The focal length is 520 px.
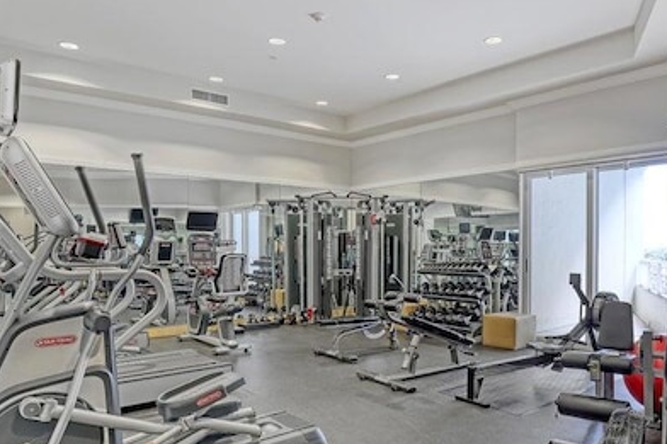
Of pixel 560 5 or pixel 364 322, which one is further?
pixel 364 322

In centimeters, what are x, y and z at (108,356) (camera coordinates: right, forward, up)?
(-114, 269, -69)

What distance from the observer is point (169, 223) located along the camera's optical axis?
792 cm

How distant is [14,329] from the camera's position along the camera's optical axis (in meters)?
2.51

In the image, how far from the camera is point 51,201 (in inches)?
87.9

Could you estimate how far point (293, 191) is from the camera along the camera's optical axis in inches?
362

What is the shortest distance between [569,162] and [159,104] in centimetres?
559

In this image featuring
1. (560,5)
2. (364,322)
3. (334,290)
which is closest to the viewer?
(560,5)

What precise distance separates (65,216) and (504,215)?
646cm

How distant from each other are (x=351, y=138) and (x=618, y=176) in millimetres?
4697

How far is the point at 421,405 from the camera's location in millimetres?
4244

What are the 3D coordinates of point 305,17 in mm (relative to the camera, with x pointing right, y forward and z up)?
(-260, 5347, 2036)

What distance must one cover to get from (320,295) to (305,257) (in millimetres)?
698

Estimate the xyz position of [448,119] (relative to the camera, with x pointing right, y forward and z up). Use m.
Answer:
(1.83, 8.12, 1.60)

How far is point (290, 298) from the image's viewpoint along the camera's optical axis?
8.91 meters

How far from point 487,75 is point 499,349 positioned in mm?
3610

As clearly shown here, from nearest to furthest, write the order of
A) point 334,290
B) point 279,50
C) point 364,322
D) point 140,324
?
point 140,324, point 279,50, point 364,322, point 334,290

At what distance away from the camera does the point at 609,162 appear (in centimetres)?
600

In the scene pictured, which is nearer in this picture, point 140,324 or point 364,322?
point 140,324

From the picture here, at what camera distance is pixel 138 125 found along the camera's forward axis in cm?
759

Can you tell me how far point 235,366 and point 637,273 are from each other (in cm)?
588

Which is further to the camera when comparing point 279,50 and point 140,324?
point 279,50

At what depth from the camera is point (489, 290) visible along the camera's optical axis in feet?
22.6
